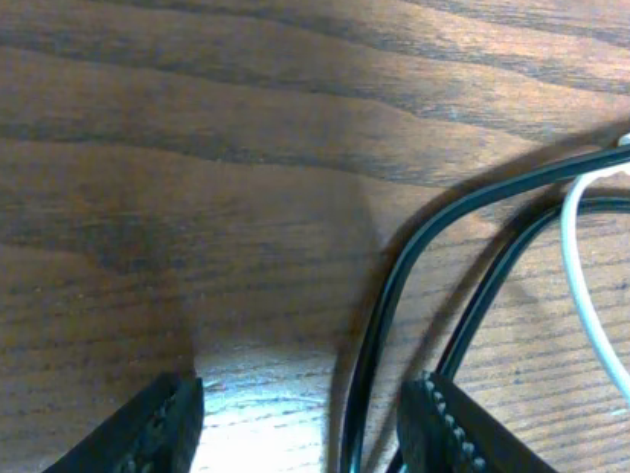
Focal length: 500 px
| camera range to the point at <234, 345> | 10.0 centimetres |
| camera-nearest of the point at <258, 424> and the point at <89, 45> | The point at <89, 45> |
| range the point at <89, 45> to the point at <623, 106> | 12.3 centimetres |
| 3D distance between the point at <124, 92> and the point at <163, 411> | 5.6 centimetres |
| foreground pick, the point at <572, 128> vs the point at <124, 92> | The point at <124, 92> |
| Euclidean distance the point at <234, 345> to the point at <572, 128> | 9.4 centimetres |
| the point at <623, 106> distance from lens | 12.4 centimetres |
